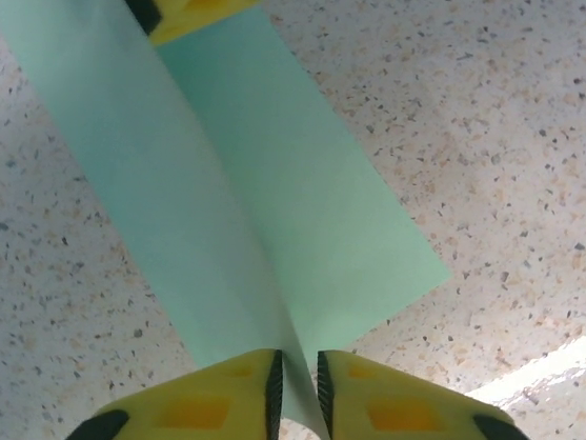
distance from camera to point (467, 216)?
142 mm

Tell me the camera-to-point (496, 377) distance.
137 mm

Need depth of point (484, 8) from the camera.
145 mm

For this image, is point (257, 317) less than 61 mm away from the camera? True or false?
false

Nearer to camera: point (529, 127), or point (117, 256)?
point (529, 127)

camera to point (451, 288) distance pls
141 mm

